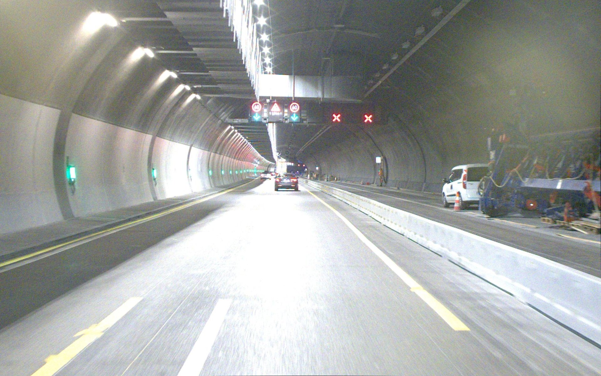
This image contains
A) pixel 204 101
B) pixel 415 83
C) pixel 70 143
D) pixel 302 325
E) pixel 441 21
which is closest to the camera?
pixel 302 325

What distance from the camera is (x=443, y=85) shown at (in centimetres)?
5686

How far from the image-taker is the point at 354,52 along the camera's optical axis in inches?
2305

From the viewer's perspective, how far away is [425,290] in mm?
13898

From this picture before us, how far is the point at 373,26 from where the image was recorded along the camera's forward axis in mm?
47985

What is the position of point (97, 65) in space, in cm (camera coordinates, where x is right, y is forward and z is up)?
(-554, 2955, 326)

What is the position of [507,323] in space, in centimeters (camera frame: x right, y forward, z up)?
(212, 1087, -140)

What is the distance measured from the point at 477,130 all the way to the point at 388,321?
48380 mm

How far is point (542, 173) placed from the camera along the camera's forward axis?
34.6 metres

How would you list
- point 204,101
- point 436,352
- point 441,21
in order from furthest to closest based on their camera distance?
point 204,101
point 441,21
point 436,352

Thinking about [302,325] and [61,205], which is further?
[61,205]

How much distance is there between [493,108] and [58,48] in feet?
98.8

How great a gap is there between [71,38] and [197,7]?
310cm

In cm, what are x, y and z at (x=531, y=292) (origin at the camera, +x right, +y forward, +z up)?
(270, 1243, -124)

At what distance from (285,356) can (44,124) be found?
19118mm

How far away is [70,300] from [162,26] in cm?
1750

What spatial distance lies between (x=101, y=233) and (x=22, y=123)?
10.5 ft

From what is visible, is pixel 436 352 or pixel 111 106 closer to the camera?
pixel 436 352

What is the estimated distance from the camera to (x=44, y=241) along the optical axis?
69.8 feet

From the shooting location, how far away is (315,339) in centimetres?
980

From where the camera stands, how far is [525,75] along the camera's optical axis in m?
41.2

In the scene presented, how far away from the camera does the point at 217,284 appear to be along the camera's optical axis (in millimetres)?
14714

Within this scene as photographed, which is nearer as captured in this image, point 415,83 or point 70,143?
point 70,143
